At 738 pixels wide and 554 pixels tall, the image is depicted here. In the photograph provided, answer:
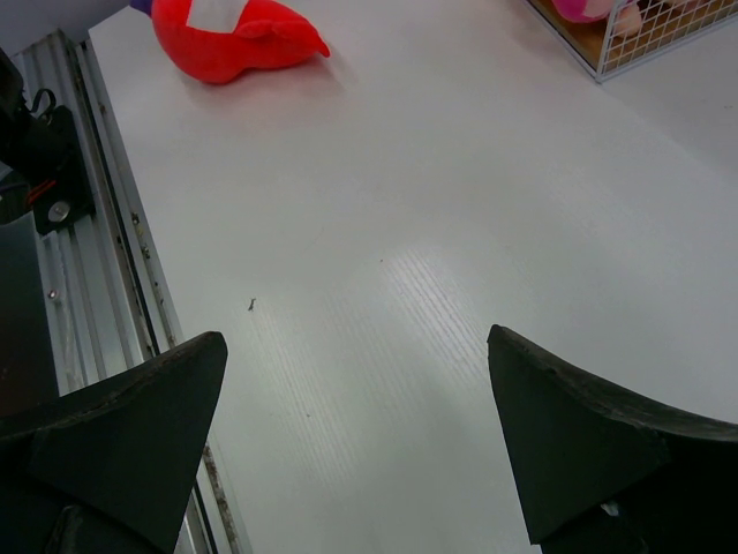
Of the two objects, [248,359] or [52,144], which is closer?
[248,359]

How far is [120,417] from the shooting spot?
3.45 inches

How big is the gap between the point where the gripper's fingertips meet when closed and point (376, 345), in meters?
0.219

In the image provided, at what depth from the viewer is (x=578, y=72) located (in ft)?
1.388

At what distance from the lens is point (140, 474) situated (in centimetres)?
9.4

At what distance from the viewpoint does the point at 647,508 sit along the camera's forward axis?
6.3 centimetres

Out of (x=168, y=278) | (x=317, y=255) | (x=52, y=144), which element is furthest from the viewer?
(x=52, y=144)

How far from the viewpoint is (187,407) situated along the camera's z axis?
0.118 metres

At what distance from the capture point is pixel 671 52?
16.00 inches

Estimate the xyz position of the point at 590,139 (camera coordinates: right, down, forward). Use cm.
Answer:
(19.0, -12.2, 39.2)

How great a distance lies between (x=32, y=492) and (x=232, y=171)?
0.454m

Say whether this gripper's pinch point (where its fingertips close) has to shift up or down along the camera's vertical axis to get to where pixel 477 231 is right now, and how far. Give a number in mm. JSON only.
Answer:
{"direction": "up", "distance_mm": 60}

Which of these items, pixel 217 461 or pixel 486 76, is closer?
pixel 217 461

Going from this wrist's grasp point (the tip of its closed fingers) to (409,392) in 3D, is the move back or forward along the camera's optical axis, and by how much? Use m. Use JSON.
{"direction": "forward", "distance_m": 0.195}

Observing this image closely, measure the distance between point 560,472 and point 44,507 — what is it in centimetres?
9.1

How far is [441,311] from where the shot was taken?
1.193 feet

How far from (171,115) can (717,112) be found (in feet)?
1.835

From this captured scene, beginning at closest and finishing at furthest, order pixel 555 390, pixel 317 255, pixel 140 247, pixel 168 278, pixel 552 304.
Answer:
pixel 555 390 < pixel 552 304 < pixel 317 255 < pixel 168 278 < pixel 140 247

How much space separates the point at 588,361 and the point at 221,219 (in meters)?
0.356

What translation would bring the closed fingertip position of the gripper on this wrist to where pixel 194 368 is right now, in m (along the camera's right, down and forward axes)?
(-0.043, 0.005, -0.026)

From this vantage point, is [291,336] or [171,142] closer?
[291,336]

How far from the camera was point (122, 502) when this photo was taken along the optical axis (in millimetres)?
88

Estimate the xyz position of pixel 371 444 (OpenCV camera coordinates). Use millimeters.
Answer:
(1, 121, 336)

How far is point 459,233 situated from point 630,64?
225 millimetres

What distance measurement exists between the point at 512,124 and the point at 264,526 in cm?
39.5

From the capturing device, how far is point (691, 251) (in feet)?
1.095

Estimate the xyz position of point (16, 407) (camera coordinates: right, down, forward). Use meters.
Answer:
(-0.338, 0.121, 0.429)
